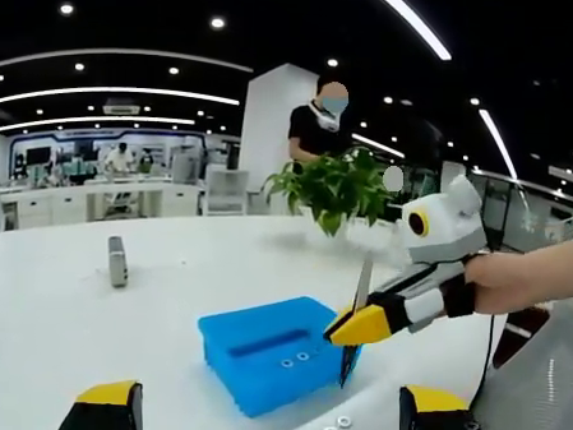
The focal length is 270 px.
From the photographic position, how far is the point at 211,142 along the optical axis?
511.7 cm

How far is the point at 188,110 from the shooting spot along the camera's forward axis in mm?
4785

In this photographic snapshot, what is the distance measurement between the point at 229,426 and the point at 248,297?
0.900ft

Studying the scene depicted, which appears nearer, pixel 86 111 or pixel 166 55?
pixel 166 55

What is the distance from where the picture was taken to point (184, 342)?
11.68 inches

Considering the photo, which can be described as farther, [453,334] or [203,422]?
[453,334]

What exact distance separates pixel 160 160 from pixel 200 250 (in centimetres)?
480.4

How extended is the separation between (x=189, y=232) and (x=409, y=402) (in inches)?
33.88

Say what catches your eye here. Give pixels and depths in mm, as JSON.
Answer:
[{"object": "potted plant", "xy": [333, 190], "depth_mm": 707}]

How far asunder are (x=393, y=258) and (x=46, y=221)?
105.26 inches

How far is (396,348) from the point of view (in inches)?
13.20

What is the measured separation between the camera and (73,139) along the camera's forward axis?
3.85 meters

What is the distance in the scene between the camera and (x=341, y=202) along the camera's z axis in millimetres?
749

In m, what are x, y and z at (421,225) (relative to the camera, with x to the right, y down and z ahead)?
(0.128, 0.006, 0.233)

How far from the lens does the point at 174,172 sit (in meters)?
3.19

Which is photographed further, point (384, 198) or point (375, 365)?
point (384, 198)

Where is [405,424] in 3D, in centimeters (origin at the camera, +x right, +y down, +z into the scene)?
(4.8, 7.8, 7.3)

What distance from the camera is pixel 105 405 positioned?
6.0cm
